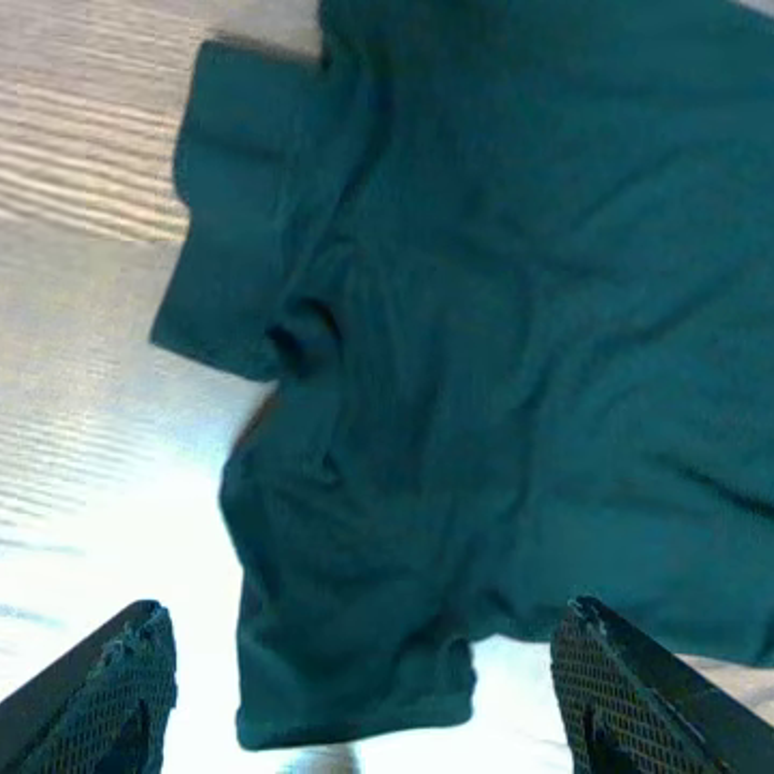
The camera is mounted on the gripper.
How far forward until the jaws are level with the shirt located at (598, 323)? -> 0.341 m.
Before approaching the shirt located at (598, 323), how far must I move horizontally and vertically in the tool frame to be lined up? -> Right by 0.147 m, down by 0.085 m.
